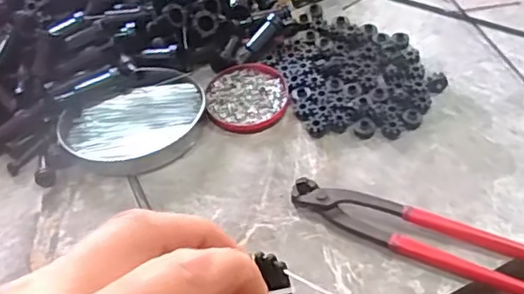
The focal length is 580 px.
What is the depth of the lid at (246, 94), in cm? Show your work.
Endpoints: (205, 97), (289, 97)
Actual span ≈ 8.4 cm
Apparent span = 289 - 205 = 84 px
Depth = focal length * actual span / apparent span = 580 * 8.4 / 84 = 58.0 cm
